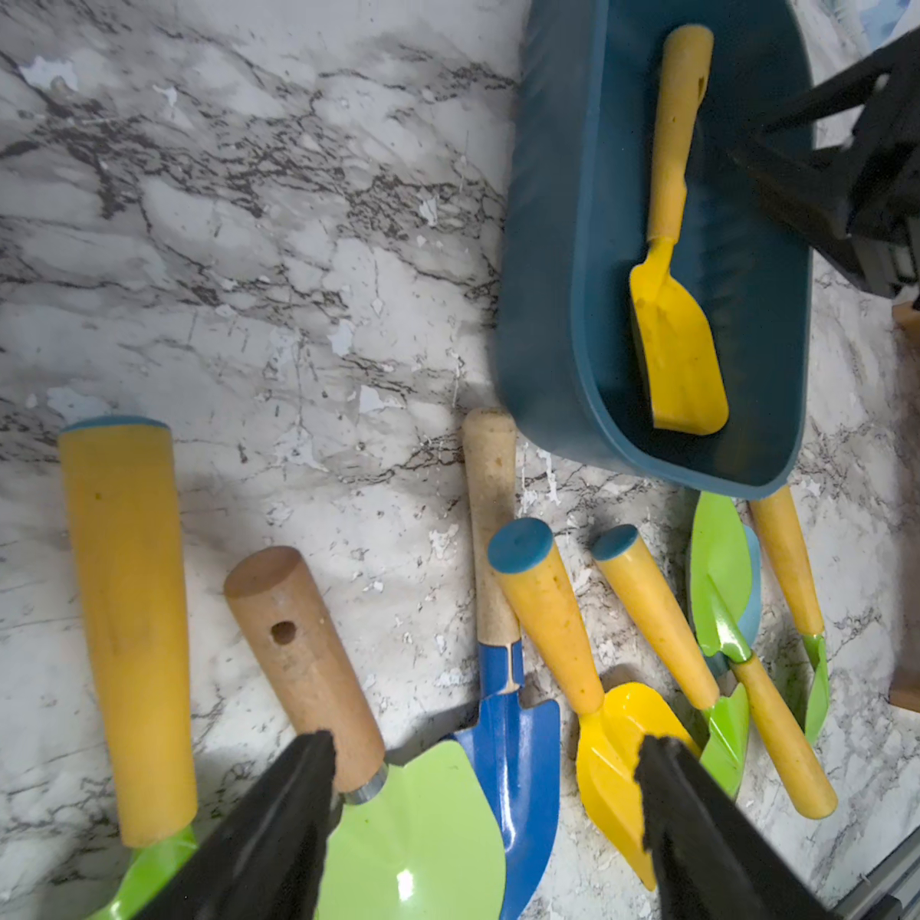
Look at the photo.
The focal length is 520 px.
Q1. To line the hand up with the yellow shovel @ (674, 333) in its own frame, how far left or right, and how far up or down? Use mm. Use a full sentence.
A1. To line the gripper up with the yellow shovel @ (674, 333) in its own frame, it should move 101 mm to the right and 25 mm up.

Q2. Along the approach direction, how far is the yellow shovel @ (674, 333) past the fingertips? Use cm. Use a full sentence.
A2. The forward offset of the yellow shovel @ (674, 333) from the gripper's fingertips along the gripper's pointing direction is 21.1 cm.

